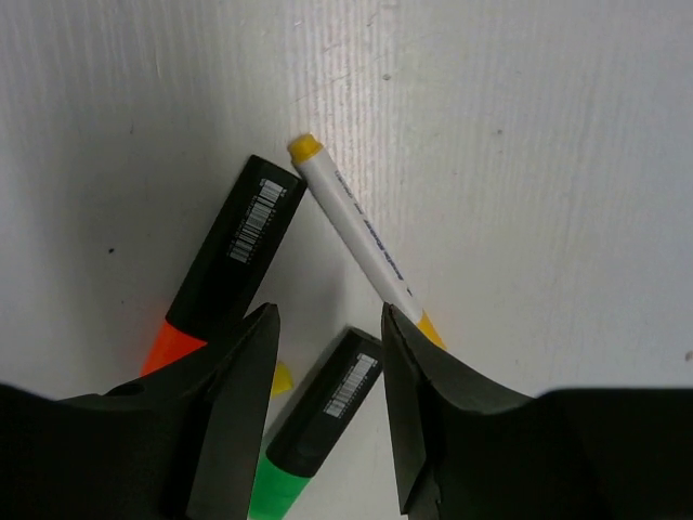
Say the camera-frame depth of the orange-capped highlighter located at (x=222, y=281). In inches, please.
Approx. 6.3 in
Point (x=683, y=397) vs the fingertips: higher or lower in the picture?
Lower
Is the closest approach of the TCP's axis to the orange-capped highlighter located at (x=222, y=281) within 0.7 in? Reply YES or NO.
NO
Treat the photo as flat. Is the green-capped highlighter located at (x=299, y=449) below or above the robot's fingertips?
Below
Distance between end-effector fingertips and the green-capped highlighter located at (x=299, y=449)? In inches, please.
Approx. 3.2 in
